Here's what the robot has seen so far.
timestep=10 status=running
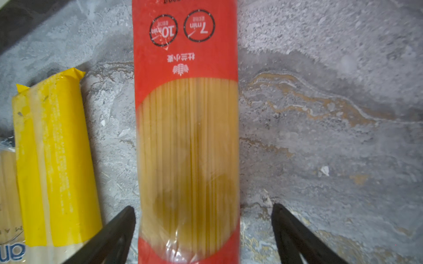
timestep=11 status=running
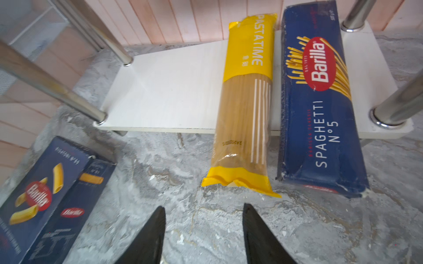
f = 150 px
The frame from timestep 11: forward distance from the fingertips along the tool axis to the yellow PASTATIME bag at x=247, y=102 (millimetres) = 124
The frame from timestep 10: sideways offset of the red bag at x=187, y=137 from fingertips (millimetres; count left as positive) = +7
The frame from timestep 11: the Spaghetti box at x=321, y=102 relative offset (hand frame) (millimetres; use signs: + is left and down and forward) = (-131, -40, +90)
